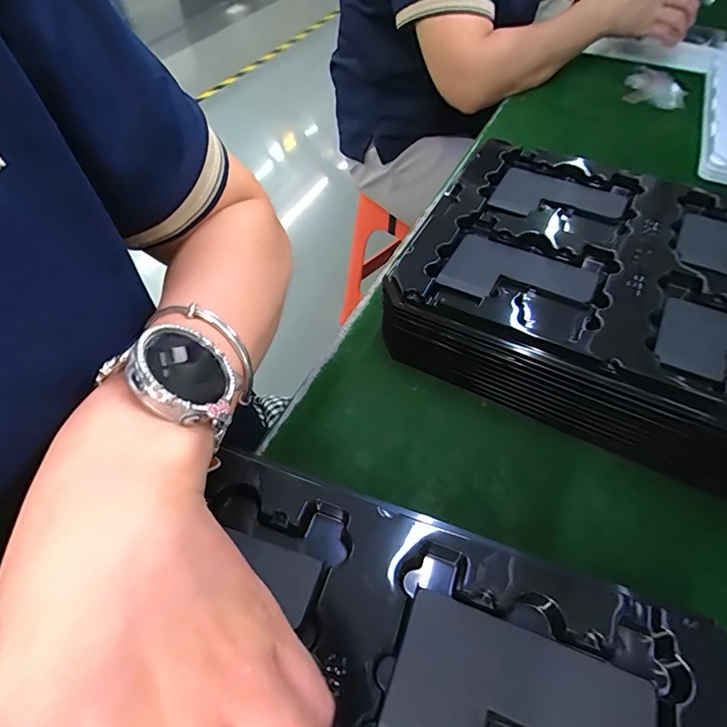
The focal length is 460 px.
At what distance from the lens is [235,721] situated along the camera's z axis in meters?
0.129

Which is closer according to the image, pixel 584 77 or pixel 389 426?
pixel 389 426

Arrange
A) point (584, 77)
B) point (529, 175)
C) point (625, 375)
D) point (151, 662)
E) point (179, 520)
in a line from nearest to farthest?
point (151, 662) < point (179, 520) < point (625, 375) < point (529, 175) < point (584, 77)

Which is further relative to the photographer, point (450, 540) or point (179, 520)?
point (450, 540)

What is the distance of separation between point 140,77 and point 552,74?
0.586 metres

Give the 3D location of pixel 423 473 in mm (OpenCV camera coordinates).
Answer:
(39, 70, 291)

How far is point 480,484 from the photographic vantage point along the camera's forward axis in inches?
11.26

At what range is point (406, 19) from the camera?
61.7 centimetres

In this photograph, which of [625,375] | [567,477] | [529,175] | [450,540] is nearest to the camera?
[450,540]

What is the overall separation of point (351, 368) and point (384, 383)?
28 millimetres

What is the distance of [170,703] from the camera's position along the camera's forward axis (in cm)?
12.5

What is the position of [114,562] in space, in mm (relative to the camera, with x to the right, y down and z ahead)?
(-77, 62, 142)

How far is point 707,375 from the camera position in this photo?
255mm

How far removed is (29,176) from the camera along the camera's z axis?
0.173 meters

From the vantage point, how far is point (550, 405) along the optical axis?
0.300 metres

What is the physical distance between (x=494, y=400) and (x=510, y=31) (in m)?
0.528

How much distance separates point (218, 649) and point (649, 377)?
0.244 meters

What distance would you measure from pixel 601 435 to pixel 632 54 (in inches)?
28.26

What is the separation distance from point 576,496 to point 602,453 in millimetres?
38

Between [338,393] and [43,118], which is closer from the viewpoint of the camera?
[43,118]

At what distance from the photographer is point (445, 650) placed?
185 millimetres

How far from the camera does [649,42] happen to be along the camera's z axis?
0.680 m

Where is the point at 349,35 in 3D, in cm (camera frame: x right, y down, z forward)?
(-2.3, -54.8, 76.1)
